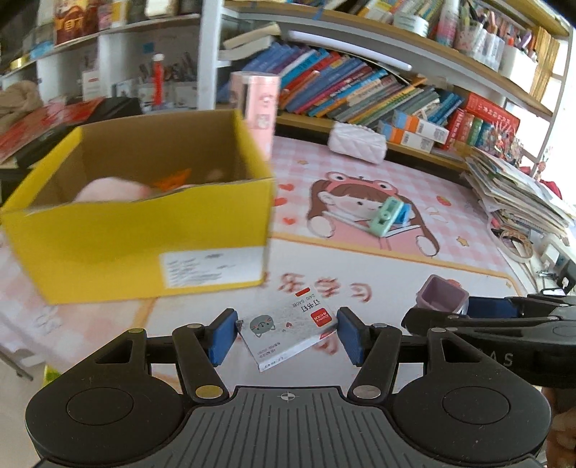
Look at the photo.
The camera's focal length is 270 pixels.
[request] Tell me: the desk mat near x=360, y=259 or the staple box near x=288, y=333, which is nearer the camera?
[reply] staple box
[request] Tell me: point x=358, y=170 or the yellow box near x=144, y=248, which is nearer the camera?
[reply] yellow box near x=144, y=248
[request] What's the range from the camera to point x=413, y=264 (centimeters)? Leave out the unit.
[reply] 32.1
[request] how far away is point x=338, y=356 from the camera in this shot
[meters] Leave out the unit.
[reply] 0.216
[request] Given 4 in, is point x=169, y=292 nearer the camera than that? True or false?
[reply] false
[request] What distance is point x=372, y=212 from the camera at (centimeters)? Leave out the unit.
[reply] 39.9
